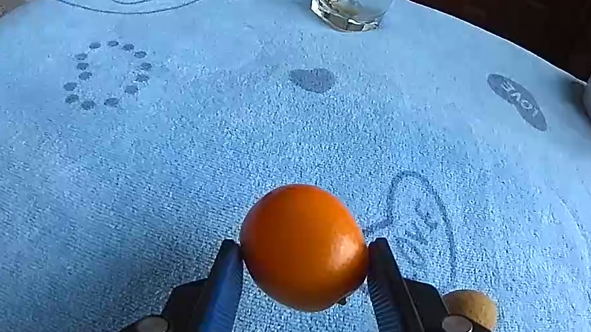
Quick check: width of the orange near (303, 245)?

3.4 cm

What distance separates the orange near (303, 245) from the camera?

10.9 cm

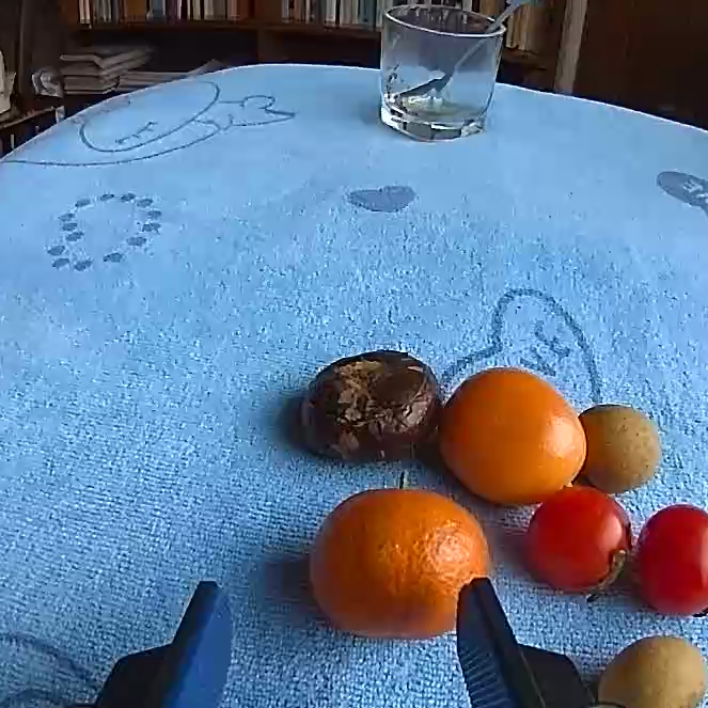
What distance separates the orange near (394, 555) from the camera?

13.2 cm

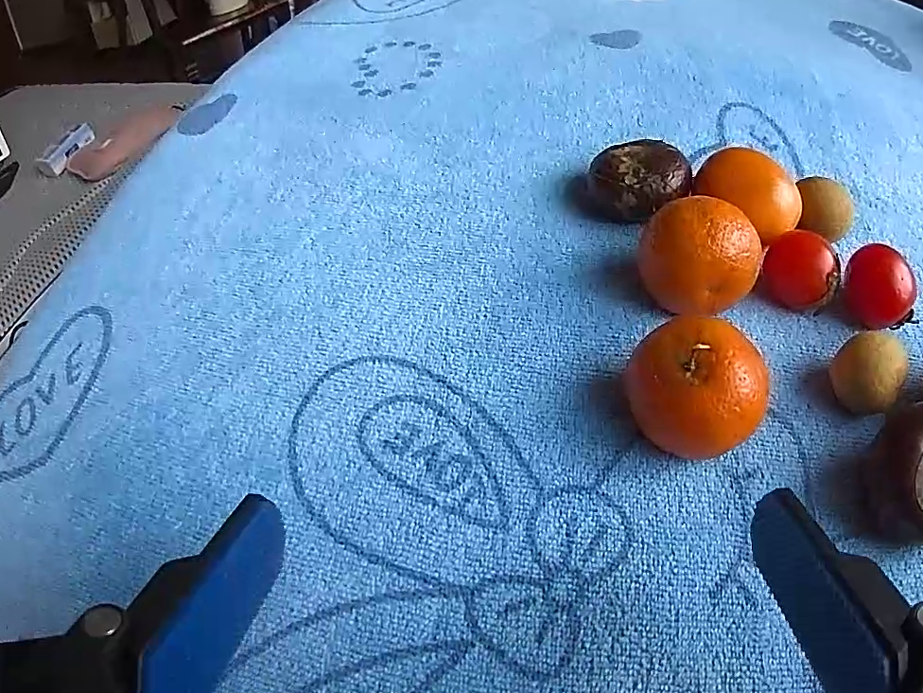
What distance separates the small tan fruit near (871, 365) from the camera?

14.9 cm

